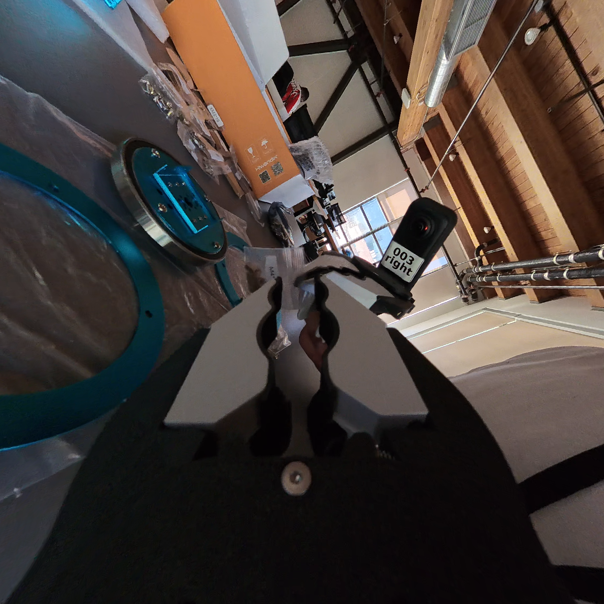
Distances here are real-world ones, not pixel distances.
the point at 478,62–the point at 176,84 distance - 455.2 centimetres
the point at 318,445–the point at 562,540 distance - 17.2 centimetres
the point at 366,319–the point at 280,372 distance - 17.5 centimetres
